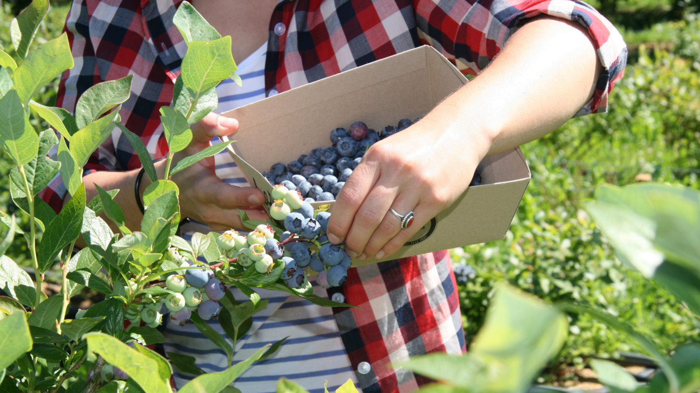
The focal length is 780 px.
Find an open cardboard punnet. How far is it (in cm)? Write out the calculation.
Location: (381, 109)
Edges: (223, 113), (524, 191)
Size in pixels = √((524 − 223)² + (191 − 113)²) = 311 px
Real size ≈ 25.0 cm
Depth = focal length × real size / size in pixels = 780 × 25.0 / 311 = 62.7 cm
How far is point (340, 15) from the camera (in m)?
0.67
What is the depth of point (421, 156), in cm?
47.1
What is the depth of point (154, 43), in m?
0.69
